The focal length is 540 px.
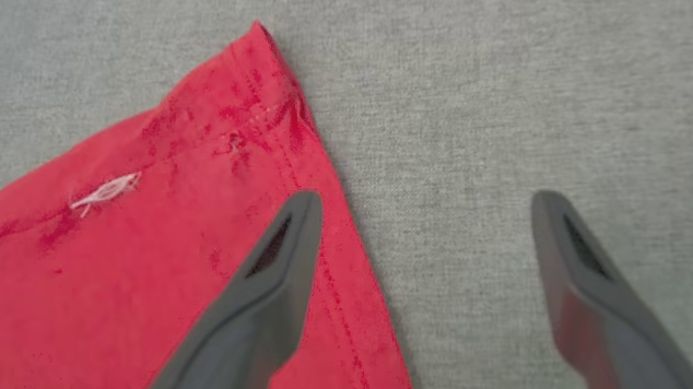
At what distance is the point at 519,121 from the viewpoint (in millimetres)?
157

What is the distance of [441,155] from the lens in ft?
0.531

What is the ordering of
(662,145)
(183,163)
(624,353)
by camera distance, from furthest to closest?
1. (183,163)
2. (662,145)
3. (624,353)

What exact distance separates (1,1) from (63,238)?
0.446 feet

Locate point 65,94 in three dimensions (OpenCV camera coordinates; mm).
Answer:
(-110, -40, 223)

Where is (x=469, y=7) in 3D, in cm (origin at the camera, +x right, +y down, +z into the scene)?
(4.1, -6.3, 17.3)

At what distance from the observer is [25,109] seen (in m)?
0.228

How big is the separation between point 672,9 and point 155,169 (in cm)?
17.6

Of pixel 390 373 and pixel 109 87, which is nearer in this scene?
pixel 390 373

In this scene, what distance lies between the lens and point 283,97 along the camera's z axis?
181 mm

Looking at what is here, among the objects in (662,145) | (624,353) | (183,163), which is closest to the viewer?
(624,353)

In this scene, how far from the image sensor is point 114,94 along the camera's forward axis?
8.43 inches

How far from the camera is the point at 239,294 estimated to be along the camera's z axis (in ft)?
0.276

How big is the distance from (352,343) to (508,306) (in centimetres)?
4.6

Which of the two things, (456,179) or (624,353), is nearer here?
(624,353)

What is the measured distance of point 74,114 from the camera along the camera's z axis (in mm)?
218

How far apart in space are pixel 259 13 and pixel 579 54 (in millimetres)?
116

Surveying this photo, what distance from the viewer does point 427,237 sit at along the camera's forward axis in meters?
0.157

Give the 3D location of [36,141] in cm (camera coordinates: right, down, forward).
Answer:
(-11.9, -2.1, 22.1)

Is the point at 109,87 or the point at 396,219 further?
the point at 109,87

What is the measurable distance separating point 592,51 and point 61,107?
0.198 meters

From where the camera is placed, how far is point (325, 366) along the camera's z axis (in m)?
0.156

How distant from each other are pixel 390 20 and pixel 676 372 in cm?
14.7
